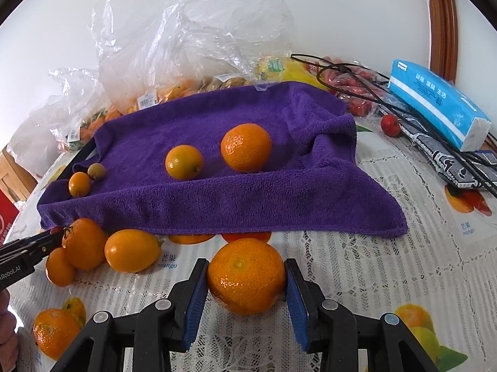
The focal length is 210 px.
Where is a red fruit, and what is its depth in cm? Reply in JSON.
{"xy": [390, 125], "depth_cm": 19.3}
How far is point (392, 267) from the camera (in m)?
0.110
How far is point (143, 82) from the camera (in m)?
0.304
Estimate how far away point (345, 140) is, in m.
0.153
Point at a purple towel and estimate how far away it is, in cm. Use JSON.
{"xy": [311, 185], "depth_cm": 12.3}
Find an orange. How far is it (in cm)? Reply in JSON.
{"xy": [246, 274], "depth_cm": 9.5}
